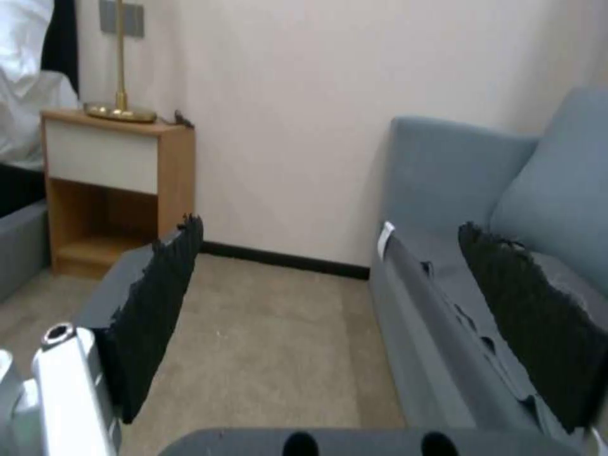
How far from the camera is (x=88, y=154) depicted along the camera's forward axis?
40.02 inches

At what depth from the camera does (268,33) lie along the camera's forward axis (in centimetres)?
125.7

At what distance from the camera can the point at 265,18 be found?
124.5cm

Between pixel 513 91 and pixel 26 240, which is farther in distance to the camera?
pixel 513 91

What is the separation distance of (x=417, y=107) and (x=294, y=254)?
72.3 centimetres

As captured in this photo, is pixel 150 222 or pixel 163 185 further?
pixel 150 222

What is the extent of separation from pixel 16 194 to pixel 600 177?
1.712m

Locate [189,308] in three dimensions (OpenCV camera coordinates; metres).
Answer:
(-0.403, 0.209, 1.072)

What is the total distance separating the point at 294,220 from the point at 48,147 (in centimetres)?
91.2

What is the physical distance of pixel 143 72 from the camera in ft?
4.253

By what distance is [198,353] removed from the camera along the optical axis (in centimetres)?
90.1

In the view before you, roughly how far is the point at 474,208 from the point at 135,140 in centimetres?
122.9

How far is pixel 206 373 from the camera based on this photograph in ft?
2.765

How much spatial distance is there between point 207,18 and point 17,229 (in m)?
0.870

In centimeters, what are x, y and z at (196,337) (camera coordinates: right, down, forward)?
(-33.8, 25.3, 95.5)

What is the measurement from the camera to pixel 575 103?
101.8 cm

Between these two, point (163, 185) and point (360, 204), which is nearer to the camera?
point (163, 185)

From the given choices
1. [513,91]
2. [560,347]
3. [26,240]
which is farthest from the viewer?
[513,91]

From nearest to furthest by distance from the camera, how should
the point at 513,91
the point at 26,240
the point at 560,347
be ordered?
1. the point at 560,347
2. the point at 26,240
3. the point at 513,91

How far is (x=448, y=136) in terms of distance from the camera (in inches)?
45.90

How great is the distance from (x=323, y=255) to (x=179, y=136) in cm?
71.9

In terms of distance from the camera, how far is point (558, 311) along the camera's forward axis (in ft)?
0.256

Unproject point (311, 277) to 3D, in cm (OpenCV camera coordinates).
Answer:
(3.1, 16.4, 140.1)
